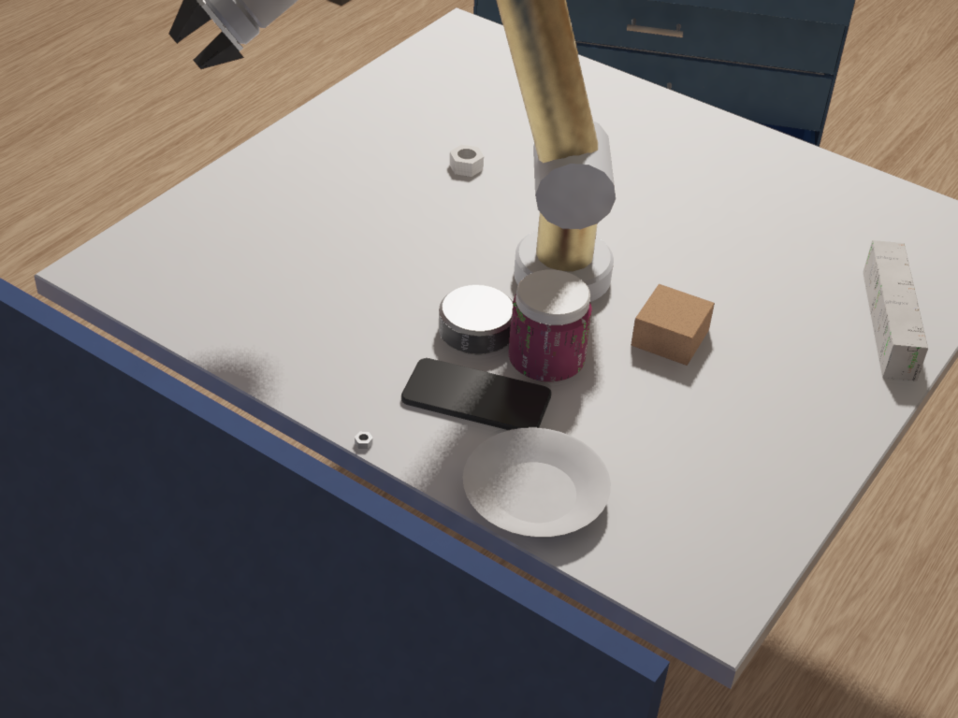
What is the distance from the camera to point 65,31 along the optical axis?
3325 mm

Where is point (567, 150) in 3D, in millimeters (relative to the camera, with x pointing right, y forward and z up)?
(93, 1470, 220)

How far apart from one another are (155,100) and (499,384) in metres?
1.903

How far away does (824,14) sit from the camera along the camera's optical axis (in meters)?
2.463

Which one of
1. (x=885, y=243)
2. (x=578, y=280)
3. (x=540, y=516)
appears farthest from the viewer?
(x=885, y=243)

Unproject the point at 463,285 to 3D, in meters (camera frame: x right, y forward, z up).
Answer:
(-0.018, 1.607, 0.085)

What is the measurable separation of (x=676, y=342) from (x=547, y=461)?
0.717ft

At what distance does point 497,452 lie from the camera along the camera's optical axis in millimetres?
1392

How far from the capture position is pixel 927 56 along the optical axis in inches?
134.71

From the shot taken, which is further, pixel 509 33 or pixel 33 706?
pixel 33 706

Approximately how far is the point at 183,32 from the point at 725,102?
1.491 metres

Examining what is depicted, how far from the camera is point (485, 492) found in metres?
1.357

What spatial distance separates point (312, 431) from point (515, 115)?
65.0 centimetres

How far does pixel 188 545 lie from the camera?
1.208 metres

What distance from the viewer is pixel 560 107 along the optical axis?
1.436m

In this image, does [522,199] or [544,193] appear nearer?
[544,193]

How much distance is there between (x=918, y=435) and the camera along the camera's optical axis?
2.428m
